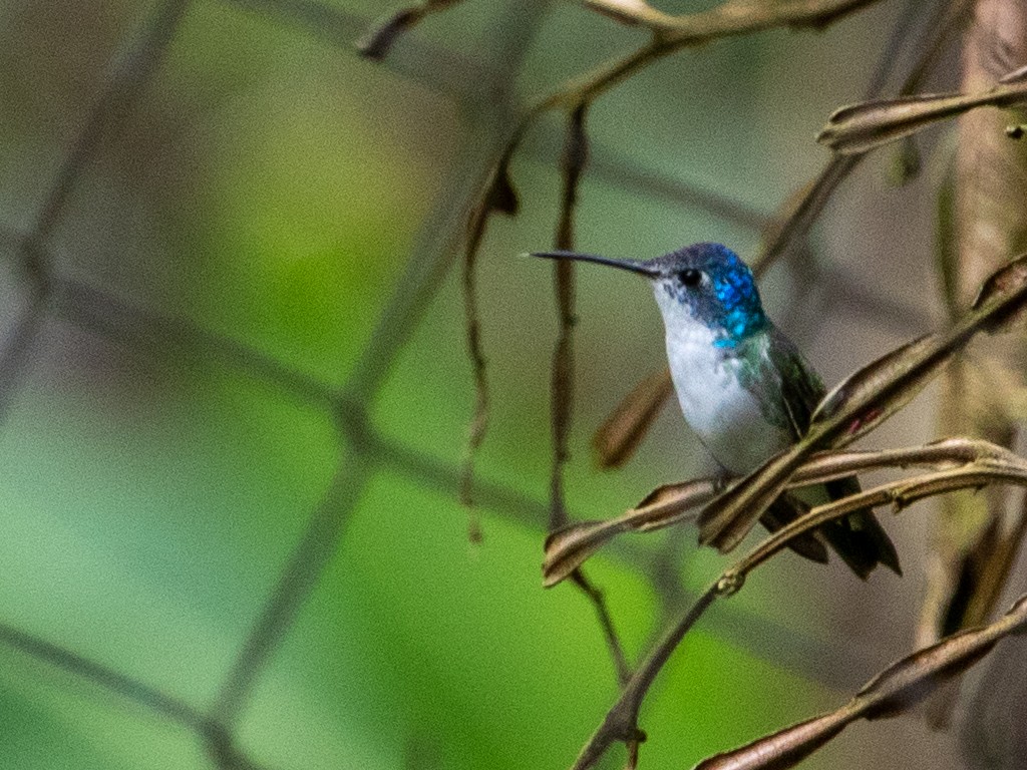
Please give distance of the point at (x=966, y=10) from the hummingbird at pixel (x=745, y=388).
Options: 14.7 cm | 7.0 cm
7.0 cm
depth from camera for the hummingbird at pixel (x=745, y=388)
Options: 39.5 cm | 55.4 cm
39.5 cm
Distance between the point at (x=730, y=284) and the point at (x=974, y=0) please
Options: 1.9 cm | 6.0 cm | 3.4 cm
6.0 cm
